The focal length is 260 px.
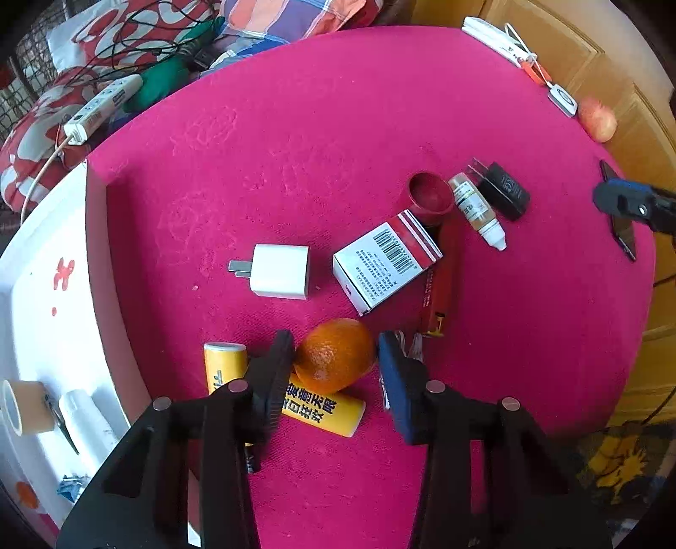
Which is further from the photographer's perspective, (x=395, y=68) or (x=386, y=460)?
(x=395, y=68)

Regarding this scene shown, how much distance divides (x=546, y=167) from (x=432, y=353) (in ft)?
0.837

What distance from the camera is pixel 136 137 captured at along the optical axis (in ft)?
0.602

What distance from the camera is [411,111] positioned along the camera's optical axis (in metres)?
0.202

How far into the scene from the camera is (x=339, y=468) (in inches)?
5.04

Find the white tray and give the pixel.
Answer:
[47,338]

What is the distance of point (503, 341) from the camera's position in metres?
0.153

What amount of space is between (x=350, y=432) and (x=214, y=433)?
92 millimetres

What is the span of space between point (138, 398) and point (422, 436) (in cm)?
15.3

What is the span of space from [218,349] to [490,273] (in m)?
0.181

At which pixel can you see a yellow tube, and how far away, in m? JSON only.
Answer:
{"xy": [323, 410], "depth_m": 0.127}

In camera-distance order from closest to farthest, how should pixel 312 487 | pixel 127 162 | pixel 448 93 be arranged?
1. pixel 312 487
2. pixel 127 162
3. pixel 448 93

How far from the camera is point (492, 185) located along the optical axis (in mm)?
162

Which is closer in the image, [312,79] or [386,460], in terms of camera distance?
[386,460]

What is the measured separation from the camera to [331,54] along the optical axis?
0.224 m

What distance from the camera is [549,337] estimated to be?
15.5 cm

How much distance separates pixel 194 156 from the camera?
177mm

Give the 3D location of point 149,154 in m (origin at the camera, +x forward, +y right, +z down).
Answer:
(0.177, -0.173, -0.114)

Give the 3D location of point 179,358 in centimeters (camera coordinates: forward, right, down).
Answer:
(13.8, -9.9, 5.2)
